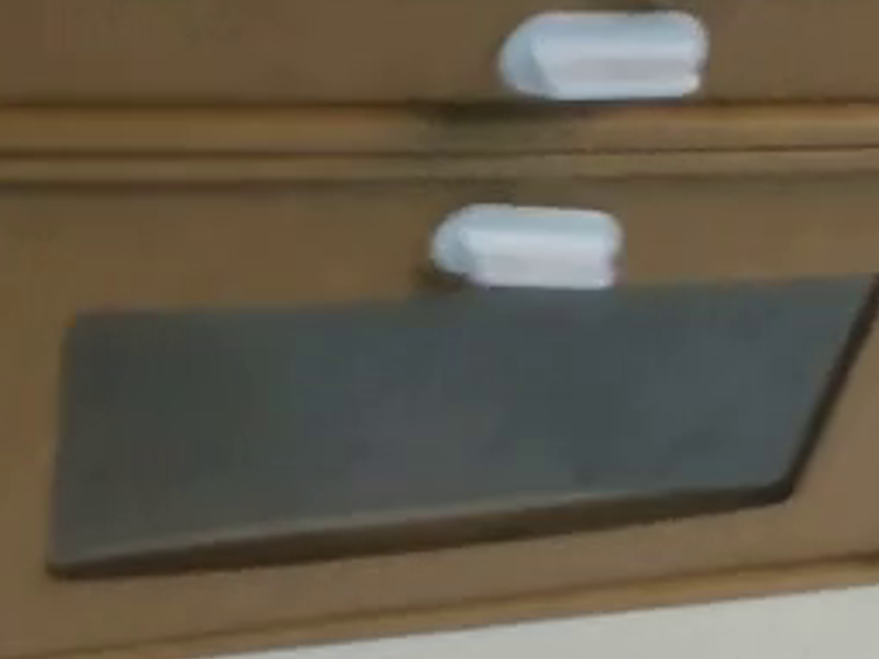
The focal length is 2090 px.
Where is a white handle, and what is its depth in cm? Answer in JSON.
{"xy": [560, 56], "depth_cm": 32.5}
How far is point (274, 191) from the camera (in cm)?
33.6
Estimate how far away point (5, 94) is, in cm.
30.8
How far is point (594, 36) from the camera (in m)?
0.326
